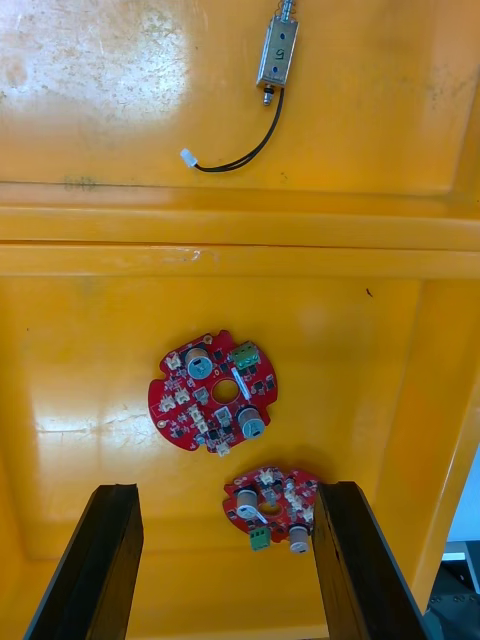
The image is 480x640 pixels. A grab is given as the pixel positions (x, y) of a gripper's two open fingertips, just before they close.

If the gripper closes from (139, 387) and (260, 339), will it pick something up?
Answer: Yes

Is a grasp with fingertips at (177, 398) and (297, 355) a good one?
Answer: No

